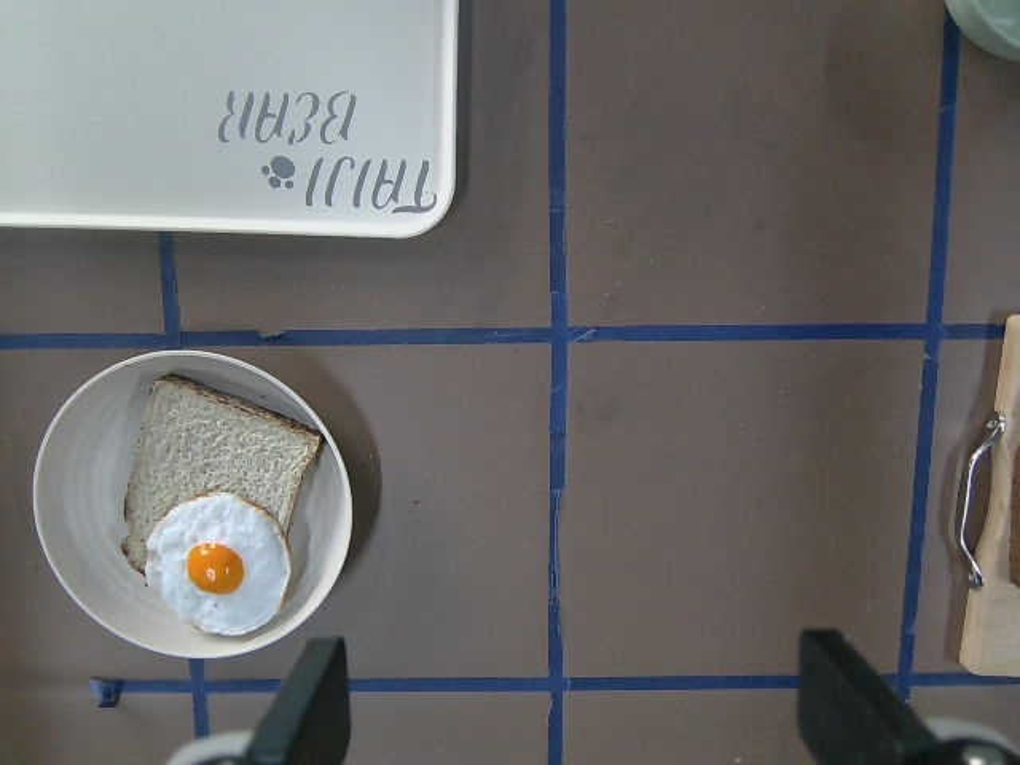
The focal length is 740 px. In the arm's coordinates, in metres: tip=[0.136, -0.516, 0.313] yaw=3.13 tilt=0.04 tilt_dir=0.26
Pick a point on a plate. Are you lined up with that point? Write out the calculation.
Plate: pixel (86, 453)
Where the gripper would land: (551, 422)
Offset right in the picture ≈ -0.297 m
Offset up in the picture ≈ -0.015 m
Picture right, in the arm's axes = (cos(yaw), sin(yaw)) = (cos(3.13), sin(3.13)) = (-1.000, 0.012)
Picture up, in the arm's axes = (-sin(yaw), cos(yaw)) = (-0.012, -1.000)
Move = offset right × picture right + offset up × picture up = -0.297 × (-1.000, 0.012) + (-0.015) × (-0.012, -1.000) = (0.297, 0.011) m
New position = tip + move = (0.136, -0.516) + (0.297, 0.011) = (0.433, -0.505) m
Length of the move = √(0.297² + 0.011²) = 0.297 m
Lined up (within 0.02 m)? 0.297 ≥ 0.02, so no
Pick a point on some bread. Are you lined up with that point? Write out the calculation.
Bread: pixel (207, 439)
Where the gripper would land: (551, 422)
Offset right in the picture ≈ -0.214 m
Offset up in the picture ≈ -0.004 m
Picture right, in the arm's axes = (cos(yaw), sin(yaw)) = (cos(3.13), sin(3.13)) = (-1.000, 0.012)
Picture up, in the arm's axes = (-sin(yaw), cos(yaw)) = (-0.012, -1.000)
Move = offset right × picture right + offset up × picture up = -0.214 × (-1.000, 0.012) + (-0.004) × (-0.012, -1.000) = (0.214, 0.001) m
New position = tip + move = (0.136, -0.516) + (0.214, 0.001) = (0.350, -0.515) m
Length of the move = √(0.214² + 0.001²) = 0.214 m
Lined up (within 0.02 m)? 0.214 ≥ 0.02, so no
